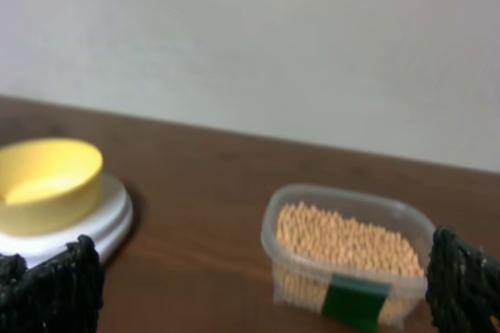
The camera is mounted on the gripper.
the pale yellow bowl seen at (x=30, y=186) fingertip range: 13.9 inches
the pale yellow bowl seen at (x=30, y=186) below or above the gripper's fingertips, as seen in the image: above
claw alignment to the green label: 3.1 inches to the right; 5.7 inches down
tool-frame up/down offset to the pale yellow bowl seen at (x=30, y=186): 4.2 inches down
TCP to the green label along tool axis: 4.8 inches
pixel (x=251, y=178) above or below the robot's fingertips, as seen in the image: above
